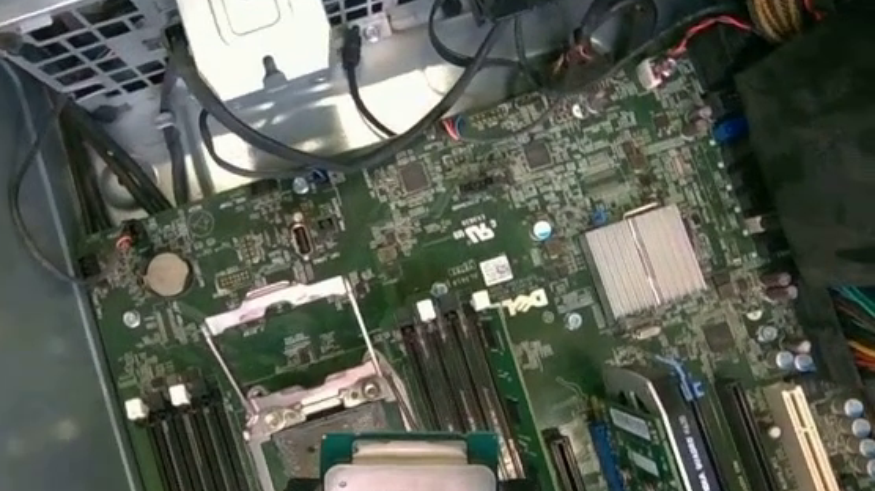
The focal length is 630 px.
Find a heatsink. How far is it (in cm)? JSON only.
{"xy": [642, 257], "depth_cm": 27.8}
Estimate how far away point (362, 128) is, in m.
0.31
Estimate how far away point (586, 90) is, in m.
0.29
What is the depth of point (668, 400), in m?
0.22
